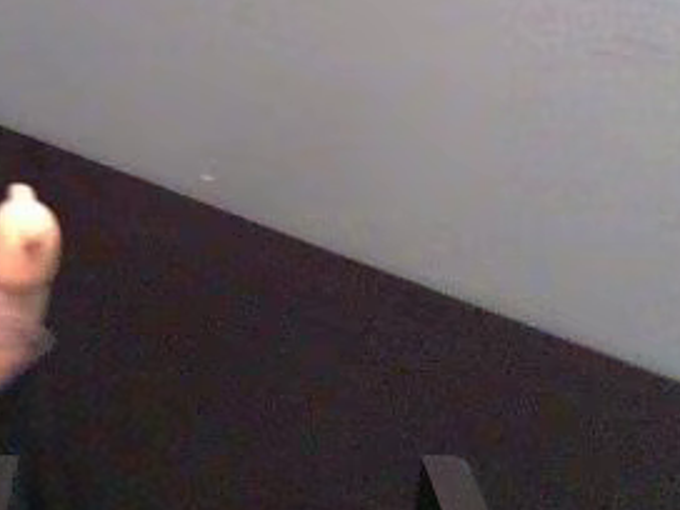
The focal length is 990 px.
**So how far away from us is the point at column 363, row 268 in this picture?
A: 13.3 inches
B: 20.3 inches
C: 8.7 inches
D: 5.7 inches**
B

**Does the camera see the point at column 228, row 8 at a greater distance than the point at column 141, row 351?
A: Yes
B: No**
A

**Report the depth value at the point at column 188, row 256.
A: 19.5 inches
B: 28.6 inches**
A

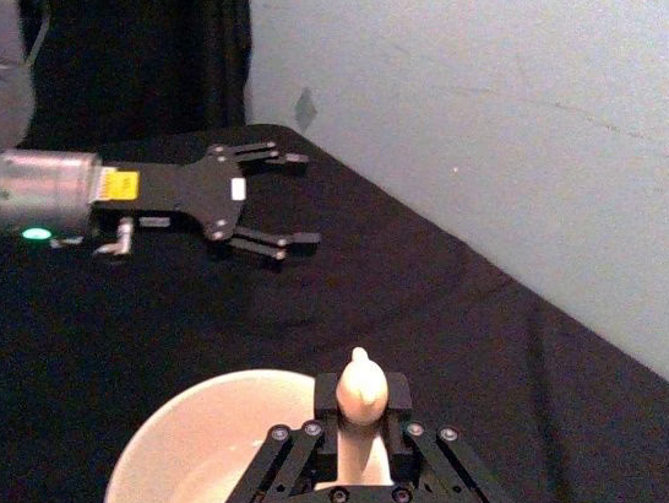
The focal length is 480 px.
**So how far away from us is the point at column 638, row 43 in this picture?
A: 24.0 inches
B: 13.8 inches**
B

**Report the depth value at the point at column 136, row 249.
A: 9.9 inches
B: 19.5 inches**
B

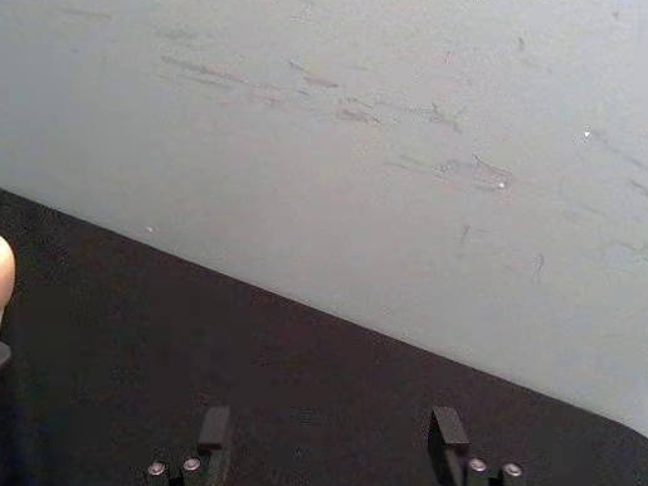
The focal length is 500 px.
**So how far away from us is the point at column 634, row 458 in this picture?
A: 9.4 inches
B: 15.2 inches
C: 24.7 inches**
B

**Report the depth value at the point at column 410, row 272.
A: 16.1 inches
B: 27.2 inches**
A

